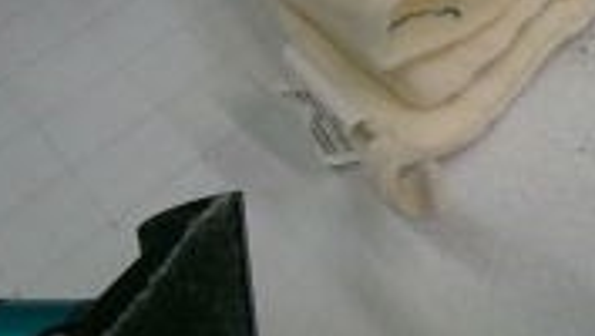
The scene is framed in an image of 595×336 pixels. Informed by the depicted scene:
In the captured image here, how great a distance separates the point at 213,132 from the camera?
0.576ft

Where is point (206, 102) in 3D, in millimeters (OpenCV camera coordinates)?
(-20, -15, 182)

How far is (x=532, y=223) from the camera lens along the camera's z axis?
141mm

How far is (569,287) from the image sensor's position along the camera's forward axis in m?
0.13

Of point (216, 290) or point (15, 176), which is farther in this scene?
point (15, 176)

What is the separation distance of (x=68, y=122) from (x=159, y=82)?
0.02 meters

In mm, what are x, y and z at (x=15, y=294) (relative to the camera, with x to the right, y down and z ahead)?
(-57, 26, 165)

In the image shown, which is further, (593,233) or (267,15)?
(267,15)

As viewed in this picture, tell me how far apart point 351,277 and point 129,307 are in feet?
0.26

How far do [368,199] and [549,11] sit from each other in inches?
2.37

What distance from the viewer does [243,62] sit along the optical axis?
186 mm

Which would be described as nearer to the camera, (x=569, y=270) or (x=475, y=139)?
(x=569, y=270)

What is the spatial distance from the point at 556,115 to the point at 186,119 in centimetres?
8.5

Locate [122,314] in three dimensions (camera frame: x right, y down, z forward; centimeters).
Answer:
(-1.5, 1.3, 7.1)

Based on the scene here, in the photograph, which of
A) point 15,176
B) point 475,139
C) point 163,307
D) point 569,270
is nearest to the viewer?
point 163,307

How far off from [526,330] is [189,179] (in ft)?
0.27

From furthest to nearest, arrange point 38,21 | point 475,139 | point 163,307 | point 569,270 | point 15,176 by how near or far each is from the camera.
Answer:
point 38,21 > point 15,176 > point 475,139 > point 569,270 > point 163,307

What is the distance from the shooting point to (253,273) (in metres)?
0.15

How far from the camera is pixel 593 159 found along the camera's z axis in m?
0.14

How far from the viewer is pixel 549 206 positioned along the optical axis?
14.2 centimetres

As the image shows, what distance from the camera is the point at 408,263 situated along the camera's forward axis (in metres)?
0.14

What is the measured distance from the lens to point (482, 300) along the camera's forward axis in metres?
0.14
